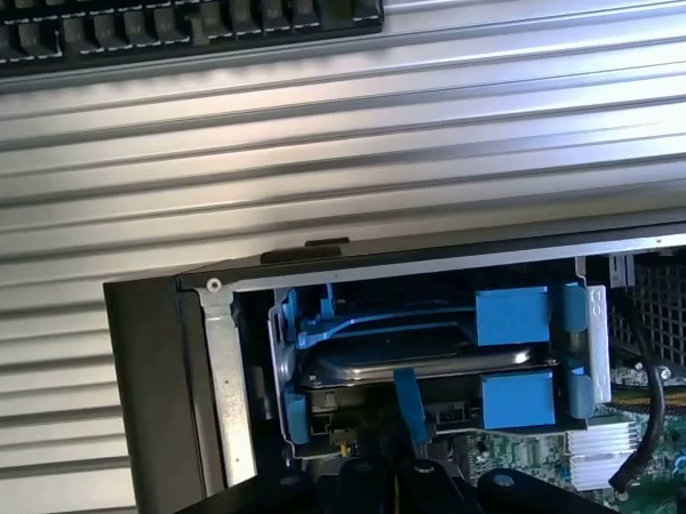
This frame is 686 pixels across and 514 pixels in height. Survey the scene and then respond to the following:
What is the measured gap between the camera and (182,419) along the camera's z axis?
0.156 meters

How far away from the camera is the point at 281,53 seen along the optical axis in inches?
12.54

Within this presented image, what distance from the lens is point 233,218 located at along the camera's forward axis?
0.328 meters

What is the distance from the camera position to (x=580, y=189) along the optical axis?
0.319 m

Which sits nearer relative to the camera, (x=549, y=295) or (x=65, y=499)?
(x=549, y=295)

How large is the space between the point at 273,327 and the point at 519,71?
0.261m

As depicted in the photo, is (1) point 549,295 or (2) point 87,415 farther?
(2) point 87,415

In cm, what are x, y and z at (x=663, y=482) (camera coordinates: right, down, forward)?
(22.2, 15.7, 30.5)

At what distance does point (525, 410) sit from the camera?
0.165m

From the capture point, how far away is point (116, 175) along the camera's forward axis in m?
0.328

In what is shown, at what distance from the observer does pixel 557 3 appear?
12.27 inches

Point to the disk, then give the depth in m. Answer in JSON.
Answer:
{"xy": [422, 353], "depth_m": 0.178}

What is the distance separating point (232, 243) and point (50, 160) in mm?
146

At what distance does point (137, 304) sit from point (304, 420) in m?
0.073

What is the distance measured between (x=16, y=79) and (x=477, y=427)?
0.378 metres

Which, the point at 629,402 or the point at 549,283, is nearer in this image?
the point at 549,283

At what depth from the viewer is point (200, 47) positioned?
302mm

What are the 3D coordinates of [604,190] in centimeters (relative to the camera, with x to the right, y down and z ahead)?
(18.7, -4.8, 31.8)
